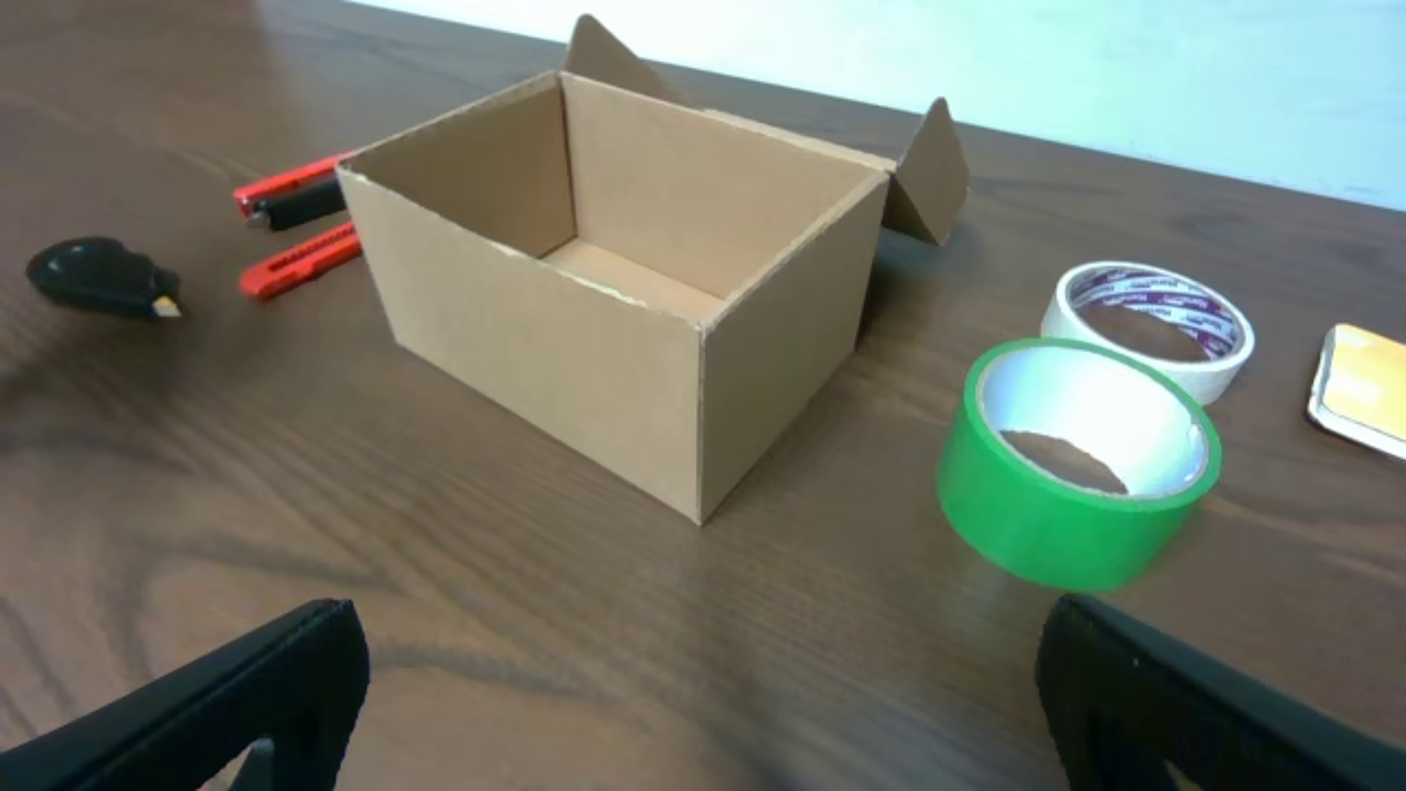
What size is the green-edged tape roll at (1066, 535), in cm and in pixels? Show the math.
True size: about 9.8 cm
Opposite edges: (1043, 582), (1116, 351)
Apparent size = sqrt((1116 - 1043)^2 + (582 - 351)^2) = 242 px
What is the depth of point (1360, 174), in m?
0.47
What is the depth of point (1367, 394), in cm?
31.8
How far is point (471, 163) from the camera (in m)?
0.35
